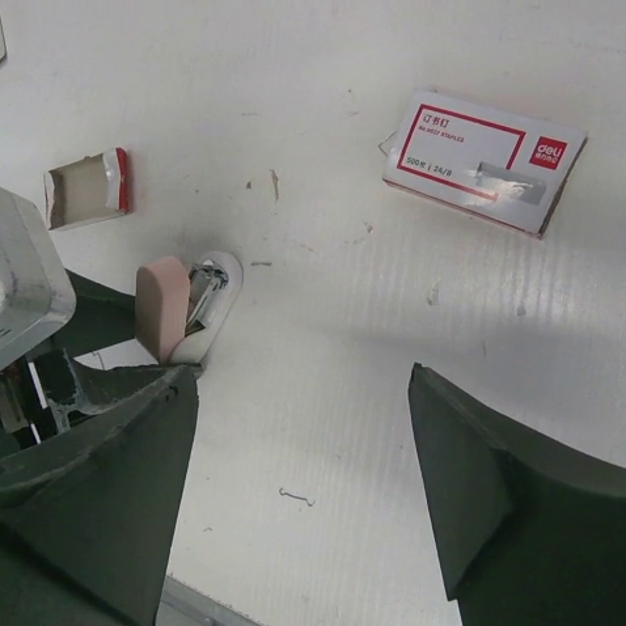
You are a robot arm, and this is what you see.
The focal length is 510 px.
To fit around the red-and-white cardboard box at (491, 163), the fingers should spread 4 cm.
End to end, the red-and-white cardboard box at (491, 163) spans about 7 cm.
